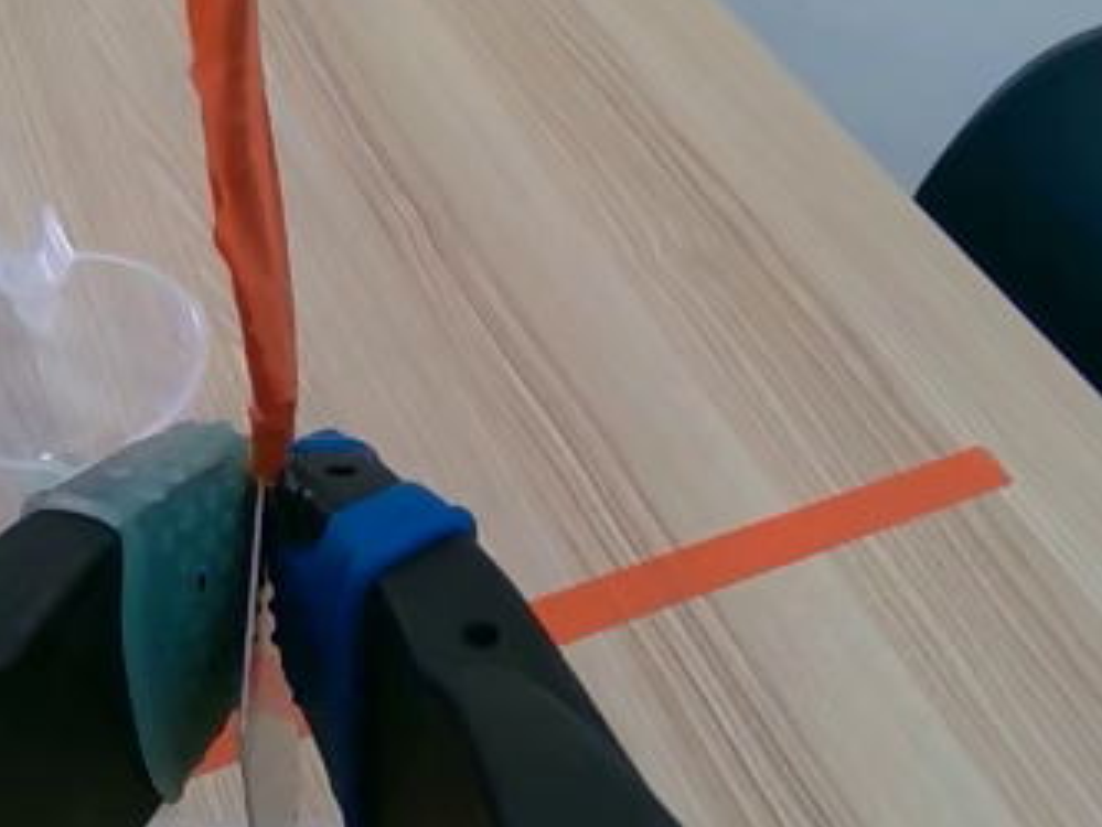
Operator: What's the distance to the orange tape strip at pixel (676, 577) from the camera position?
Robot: Close to 46.7cm.
